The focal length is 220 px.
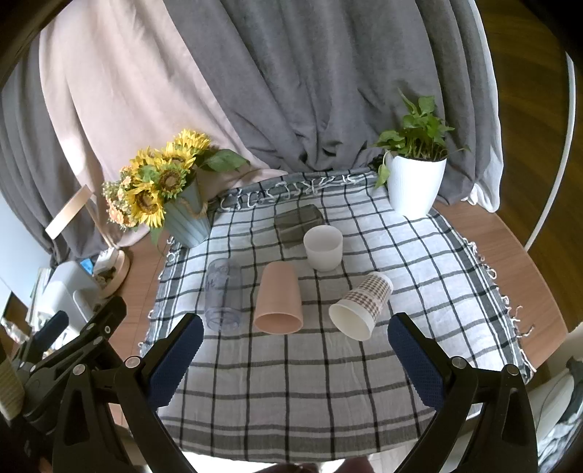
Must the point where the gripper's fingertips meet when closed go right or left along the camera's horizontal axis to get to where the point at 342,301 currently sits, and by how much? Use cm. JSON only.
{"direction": "right", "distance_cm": 6.4}

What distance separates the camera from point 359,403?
245mm

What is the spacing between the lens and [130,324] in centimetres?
40.6

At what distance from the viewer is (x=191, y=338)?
0.092m

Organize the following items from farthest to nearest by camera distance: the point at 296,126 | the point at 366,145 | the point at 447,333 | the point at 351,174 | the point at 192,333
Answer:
the point at 351,174
the point at 366,145
the point at 296,126
the point at 447,333
the point at 192,333

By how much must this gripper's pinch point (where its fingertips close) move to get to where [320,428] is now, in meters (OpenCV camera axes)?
(0.033, 0.204, 0.100)

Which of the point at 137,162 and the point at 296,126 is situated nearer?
the point at 137,162

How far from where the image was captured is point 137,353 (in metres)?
0.350

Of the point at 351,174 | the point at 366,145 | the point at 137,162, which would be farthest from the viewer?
the point at 351,174

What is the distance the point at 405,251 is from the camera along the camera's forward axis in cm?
40.8

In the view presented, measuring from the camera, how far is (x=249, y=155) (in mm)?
591

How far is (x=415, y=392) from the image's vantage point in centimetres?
23.4

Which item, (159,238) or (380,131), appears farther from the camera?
(159,238)

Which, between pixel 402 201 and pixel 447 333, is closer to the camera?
pixel 447 333

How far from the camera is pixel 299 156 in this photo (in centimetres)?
54.2

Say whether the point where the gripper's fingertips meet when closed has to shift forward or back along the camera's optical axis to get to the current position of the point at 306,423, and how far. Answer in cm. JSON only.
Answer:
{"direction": "forward", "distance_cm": 11.0}

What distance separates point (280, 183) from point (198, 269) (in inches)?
12.12

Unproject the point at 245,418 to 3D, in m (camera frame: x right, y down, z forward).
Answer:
(-0.072, 0.246, 0.253)

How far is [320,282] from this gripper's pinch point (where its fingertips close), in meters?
0.275

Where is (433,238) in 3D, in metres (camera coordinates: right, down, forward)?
(0.293, -0.024, 0.411)

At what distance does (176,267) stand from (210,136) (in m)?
0.330

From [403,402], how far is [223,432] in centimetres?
26.3

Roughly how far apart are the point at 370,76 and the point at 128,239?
877 mm

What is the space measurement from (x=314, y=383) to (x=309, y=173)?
0.502 metres

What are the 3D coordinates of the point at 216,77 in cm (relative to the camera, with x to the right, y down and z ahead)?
(-17.6, -38.7, 37.0)

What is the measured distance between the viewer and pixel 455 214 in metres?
0.453

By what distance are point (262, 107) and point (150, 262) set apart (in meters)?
0.504
